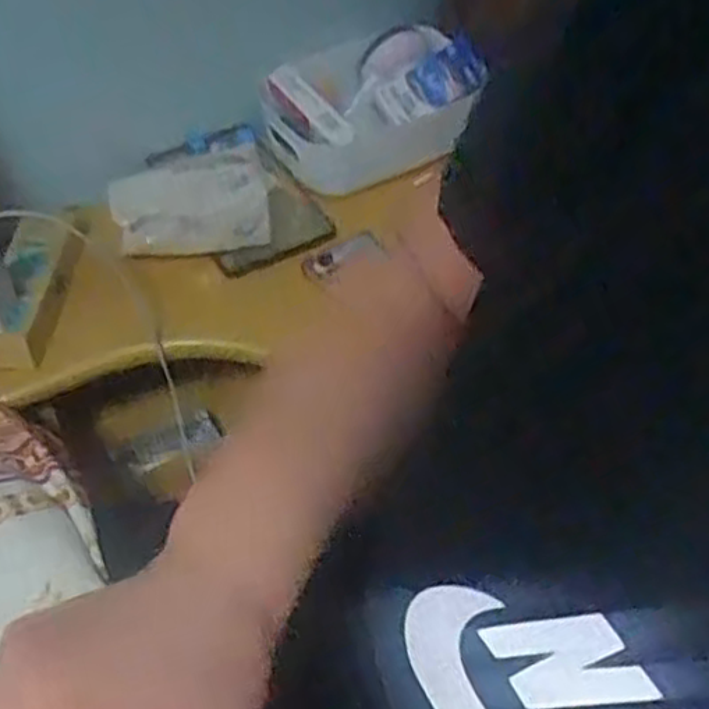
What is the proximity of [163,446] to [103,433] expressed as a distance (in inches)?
2.46

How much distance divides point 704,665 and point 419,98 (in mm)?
758

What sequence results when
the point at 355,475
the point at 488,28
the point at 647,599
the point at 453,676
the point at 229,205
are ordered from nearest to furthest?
the point at 647,599, the point at 453,676, the point at 355,475, the point at 229,205, the point at 488,28

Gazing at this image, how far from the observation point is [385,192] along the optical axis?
0.908 meters

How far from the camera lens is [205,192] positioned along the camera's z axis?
817 mm

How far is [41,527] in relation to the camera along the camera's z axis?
588mm

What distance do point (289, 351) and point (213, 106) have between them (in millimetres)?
302

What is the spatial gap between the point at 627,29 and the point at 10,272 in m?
0.506

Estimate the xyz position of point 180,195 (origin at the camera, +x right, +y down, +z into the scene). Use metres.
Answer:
(-0.158, -0.142, 0.805)

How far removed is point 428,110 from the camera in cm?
91.1

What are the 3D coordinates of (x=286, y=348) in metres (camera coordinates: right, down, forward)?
(-0.065, -0.004, 0.829)

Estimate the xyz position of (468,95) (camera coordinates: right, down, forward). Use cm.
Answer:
(10.8, -25.2, 92.8)

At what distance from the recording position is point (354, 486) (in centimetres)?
33.6

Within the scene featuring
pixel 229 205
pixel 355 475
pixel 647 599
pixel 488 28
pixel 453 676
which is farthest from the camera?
pixel 488 28

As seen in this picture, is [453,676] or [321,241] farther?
[321,241]

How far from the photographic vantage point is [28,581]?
0.560m

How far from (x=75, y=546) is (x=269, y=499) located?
327mm

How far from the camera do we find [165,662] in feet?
0.807

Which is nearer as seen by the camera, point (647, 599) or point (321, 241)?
point (647, 599)

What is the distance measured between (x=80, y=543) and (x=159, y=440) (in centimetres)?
30.7

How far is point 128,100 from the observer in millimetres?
875

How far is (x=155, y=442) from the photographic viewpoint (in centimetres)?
88.7
